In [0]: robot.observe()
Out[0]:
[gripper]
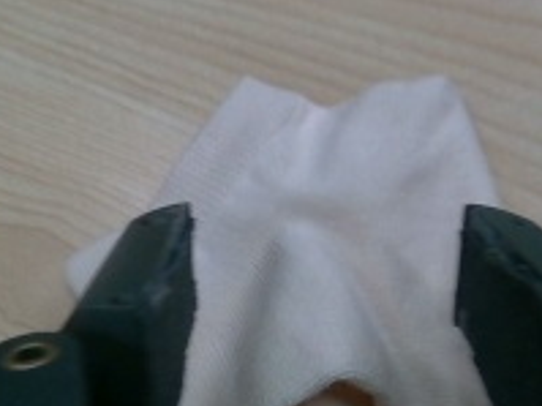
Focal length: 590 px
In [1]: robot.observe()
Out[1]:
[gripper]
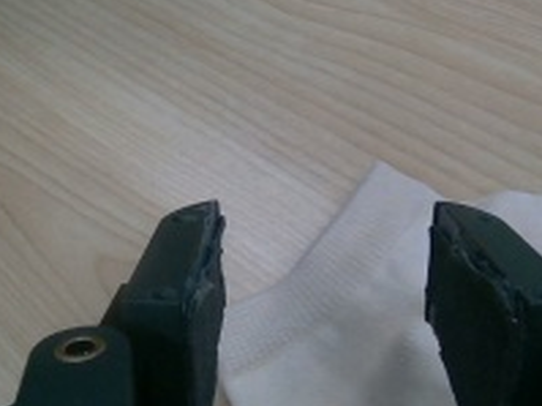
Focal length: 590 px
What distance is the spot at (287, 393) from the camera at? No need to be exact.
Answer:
142 mm
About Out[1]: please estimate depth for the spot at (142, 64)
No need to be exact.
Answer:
206 mm
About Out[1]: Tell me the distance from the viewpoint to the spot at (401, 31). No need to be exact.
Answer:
202 mm
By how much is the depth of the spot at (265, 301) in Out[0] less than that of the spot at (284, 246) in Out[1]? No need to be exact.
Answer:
64 mm
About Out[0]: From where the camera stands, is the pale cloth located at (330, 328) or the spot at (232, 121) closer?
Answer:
the pale cloth located at (330, 328)
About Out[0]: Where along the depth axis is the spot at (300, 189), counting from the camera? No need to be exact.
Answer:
126 mm
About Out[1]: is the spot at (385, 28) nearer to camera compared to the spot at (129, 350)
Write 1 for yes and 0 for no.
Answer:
0
